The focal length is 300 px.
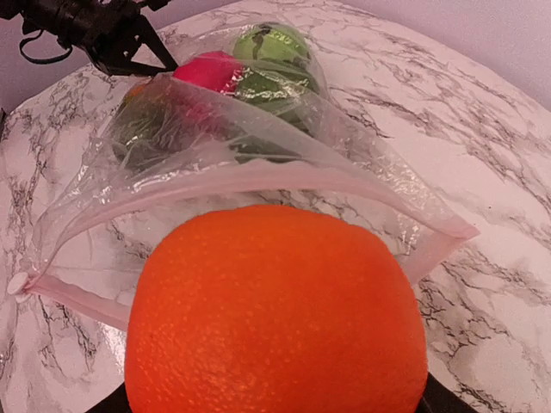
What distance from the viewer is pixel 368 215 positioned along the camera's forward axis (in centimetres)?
21.2

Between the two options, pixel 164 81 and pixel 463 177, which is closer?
pixel 463 177

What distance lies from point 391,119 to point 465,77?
0.578 feet

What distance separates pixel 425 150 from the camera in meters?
0.246

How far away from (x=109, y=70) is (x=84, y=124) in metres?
0.101

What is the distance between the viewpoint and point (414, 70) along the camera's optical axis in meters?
0.332

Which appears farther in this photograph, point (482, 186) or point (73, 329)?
point (482, 186)

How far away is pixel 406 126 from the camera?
26.7cm

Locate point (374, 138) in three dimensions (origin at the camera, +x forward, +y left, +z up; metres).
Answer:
(0.257, -0.098, 0.060)

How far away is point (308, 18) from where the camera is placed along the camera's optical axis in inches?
17.90

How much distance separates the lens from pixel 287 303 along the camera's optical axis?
57 mm

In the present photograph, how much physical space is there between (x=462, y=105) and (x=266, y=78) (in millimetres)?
238

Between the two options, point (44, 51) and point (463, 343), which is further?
point (44, 51)

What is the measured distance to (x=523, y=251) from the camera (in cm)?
17.6

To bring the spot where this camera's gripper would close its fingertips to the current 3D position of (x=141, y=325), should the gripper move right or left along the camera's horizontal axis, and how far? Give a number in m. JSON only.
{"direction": "left", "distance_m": 0.030}

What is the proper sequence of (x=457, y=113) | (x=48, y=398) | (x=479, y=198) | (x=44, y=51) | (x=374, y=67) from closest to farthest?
(x=48, y=398), (x=479, y=198), (x=457, y=113), (x=374, y=67), (x=44, y=51)

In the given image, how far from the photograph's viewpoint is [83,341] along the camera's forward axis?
0.562ft

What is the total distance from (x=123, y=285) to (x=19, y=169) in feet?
0.891

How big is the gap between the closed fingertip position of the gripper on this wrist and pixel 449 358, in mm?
133

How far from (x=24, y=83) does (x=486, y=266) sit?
806 millimetres

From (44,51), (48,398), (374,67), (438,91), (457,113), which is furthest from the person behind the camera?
(44,51)

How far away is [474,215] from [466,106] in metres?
0.161

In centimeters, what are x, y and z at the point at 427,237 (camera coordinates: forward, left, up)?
(19.7, -11.7, -2.4)

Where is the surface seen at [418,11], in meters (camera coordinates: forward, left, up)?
(0.399, -0.264, 0.338)

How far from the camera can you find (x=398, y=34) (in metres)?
0.401

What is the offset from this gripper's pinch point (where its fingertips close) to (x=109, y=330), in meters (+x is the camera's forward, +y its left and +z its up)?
(0.082, 0.113, -0.037)

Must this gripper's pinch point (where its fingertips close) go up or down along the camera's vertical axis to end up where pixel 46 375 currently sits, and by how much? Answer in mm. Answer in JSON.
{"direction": "down", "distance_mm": 77}
